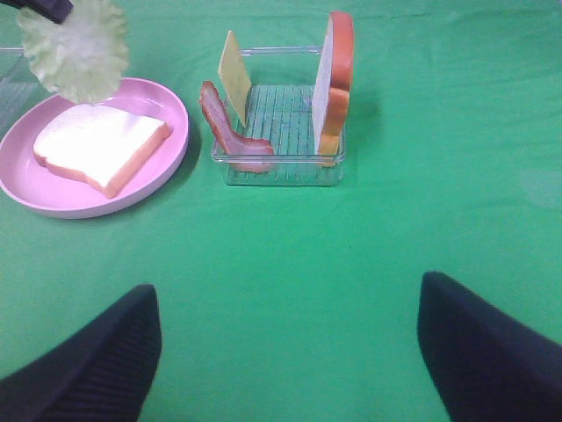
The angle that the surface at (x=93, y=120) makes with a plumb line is 88°.
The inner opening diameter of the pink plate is 0.194 m.
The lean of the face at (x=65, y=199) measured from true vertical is 83°.
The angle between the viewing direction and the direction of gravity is 38°.
